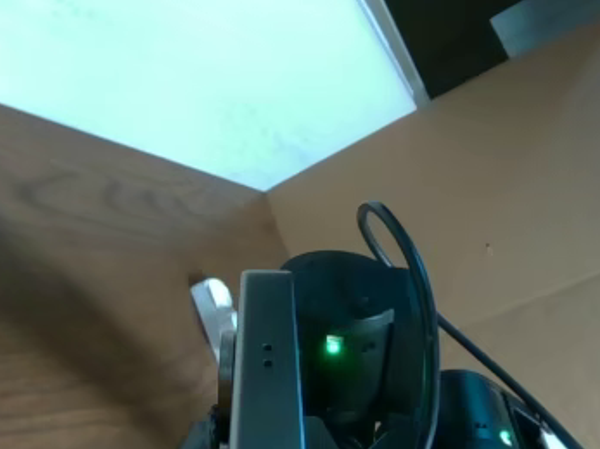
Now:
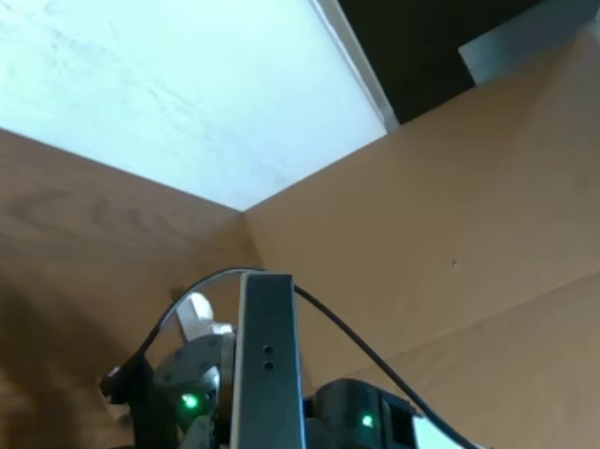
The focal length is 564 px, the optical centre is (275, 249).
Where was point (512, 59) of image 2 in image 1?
[554, 26]
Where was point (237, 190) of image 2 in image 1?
[258, 169]
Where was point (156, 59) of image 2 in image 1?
[168, 28]
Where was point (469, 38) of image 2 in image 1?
[502, 8]
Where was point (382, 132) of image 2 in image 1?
[412, 107]
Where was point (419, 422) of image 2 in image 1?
moved
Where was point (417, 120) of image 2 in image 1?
[449, 94]
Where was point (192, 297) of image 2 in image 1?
[211, 284]
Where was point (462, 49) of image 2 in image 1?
[494, 20]
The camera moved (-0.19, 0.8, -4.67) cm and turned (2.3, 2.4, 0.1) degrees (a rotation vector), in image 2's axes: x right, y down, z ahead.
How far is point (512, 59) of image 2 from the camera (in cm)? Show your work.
Same point in image 1: (554, 26)
Lens distortion: small
With the camera's turn undone = (554, 26) rotated by (-2.3, -2.4, -0.1) degrees = (521, 55)
Parallax in x = 521 - 512 = 9 px, too small to triangulate
Depth by eye ~ 107.6 cm
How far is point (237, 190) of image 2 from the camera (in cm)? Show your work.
Same point in image 1: (258, 169)
Lens distortion: small
With the camera's turn undone = (258, 169) rotated by (-2.3, -2.4, -0.1) degrees = (234, 192)
Parallax in x = 234 - 237 = -3 px, too small to triangulate
Depth by eye ~ 112.9 cm
